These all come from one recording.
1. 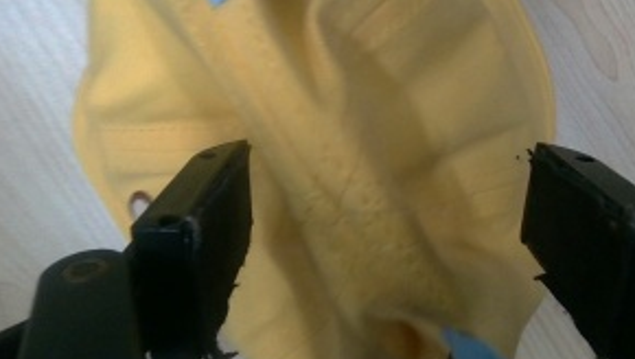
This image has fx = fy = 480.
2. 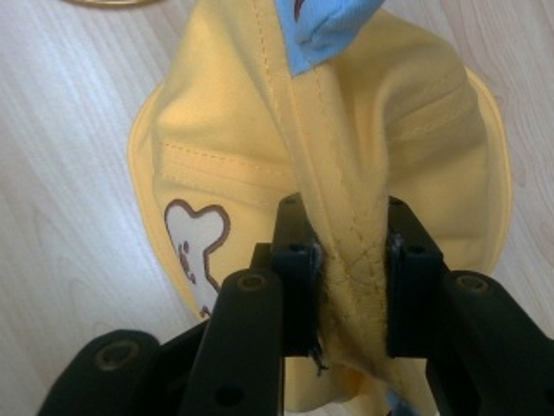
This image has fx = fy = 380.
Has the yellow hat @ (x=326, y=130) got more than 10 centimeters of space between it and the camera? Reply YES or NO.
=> NO
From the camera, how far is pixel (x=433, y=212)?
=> 15.4 centimeters or so.
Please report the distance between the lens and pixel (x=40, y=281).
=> It's about 23.5 centimeters away.
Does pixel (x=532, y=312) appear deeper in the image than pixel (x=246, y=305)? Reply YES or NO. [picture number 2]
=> YES
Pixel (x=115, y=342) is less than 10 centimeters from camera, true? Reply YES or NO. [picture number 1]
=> YES
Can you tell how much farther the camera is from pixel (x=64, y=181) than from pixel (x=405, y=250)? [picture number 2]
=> 15.3 centimeters.
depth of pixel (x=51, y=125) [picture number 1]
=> About 20.5 centimeters from the camera.
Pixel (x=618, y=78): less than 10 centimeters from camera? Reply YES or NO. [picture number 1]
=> NO
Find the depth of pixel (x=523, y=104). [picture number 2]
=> Depth: 23.3 centimeters.
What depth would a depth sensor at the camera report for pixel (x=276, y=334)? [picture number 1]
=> The camera is 9.9 centimeters from pixel (x=276, y=334).
